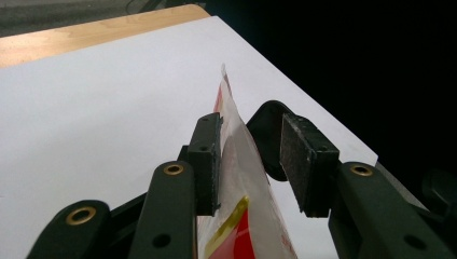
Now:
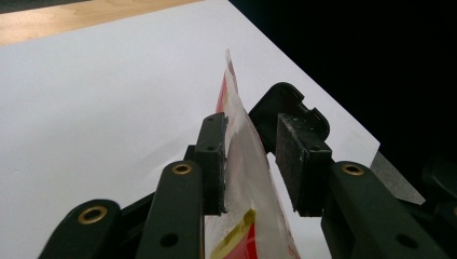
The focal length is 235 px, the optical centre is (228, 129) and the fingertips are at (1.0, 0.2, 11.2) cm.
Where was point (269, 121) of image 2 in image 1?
[261, 137]
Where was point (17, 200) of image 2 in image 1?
out of view
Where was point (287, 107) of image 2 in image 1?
[276, 124]
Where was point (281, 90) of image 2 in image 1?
[272, 107]
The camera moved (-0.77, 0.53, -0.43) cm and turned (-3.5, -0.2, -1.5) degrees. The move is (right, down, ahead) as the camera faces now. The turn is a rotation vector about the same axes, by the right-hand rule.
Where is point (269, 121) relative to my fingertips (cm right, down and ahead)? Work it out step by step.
Same point in image 1: (261, 137)
Lens distortion: small
Without the rotation = (261, 137) rotated by (3.5, 0.2, 1.5) degrees = (262, 124)
Disparity in x = 262 - 269 = -7 px, too small to triangulate
Estimated depth ≈ 24.7 cm
Right of the camera = (x - centre x) × depth / focal length = (269 - 228) × 24.7 / 235 = 4.3 cm
Down from the camera = (y - centre y) × depth / focal length = (121 - 129) × 24.7 / 235 = -0.8 cm
Offset = (right, down, depth) - fingertips = (4.3, -0.8, 24.7) - (1.0, 0.2, 11.2) = (3.3, -1.0, 13.5) cm
Would the fingertips close on that exact spot? no
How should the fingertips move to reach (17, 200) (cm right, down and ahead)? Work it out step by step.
Same point in image 1: out of view, so can't triangulate
Estimated depth ≈ 22.8 cm
Right of the camera ≈ -20.7 cm
Down from the camera ≈ 6.9 cm
Offset = (right, down, depth) - fingertips = (-20.7, 6.9, 22.8) - (1.0, 0.2, 11.2) = (-21.7, 6.7, 11.6) cm
Would the fingertips close on that exact spot? no
